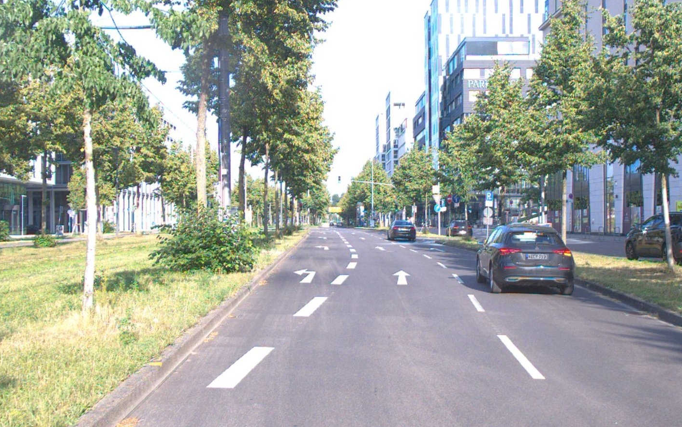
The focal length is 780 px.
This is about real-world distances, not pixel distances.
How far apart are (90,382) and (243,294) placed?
8513mm

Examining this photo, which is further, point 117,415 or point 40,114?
point 40,114

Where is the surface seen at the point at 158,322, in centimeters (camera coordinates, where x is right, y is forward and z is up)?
(-222, 950, -126)

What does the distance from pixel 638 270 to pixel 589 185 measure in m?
45.2

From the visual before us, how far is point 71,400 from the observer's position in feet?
19.2

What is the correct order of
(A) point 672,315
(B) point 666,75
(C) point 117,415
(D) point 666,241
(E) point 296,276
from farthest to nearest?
1. (D) point 666,241
2. (E) point 296,276
3. (B) point 666,75
4. (A) point 672,315
5. (C) point 117,415

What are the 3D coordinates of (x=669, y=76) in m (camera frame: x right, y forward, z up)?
(8.06, 19.08, 3.19)

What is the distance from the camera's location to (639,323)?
12.4m

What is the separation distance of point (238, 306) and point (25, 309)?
3.44m

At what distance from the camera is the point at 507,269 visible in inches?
623

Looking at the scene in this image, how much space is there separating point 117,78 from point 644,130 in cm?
1384

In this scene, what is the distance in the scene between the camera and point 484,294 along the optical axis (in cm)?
1676

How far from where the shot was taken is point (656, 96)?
736 inches

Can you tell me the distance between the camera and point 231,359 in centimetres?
864

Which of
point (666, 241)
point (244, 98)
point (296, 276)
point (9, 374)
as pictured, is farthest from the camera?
point (244, 98)

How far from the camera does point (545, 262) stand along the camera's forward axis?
16.0 metres

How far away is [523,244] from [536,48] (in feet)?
47.6

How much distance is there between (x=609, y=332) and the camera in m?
11.2

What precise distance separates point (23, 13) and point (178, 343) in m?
3.95

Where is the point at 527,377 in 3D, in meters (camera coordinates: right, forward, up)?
(1.92, 7.97, -1.60)

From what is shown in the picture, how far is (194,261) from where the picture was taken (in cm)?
1861

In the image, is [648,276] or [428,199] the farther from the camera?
[428,199]

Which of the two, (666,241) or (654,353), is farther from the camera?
(666,241)
